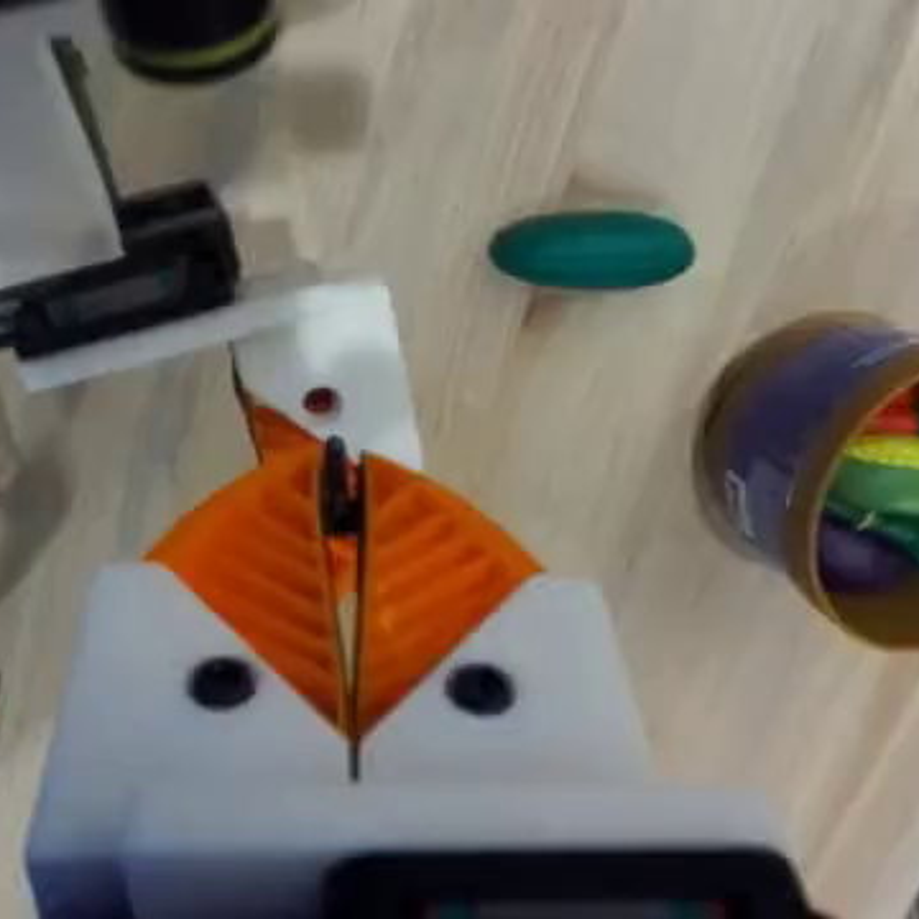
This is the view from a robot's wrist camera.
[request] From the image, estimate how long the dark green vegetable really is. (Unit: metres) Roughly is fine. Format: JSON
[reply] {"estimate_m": 0.09}
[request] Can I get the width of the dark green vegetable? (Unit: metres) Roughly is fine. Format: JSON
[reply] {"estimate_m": 0.03}
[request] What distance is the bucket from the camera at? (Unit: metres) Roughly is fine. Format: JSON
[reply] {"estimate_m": 0.39}
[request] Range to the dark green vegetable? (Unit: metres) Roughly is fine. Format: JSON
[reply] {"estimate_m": 0.40}
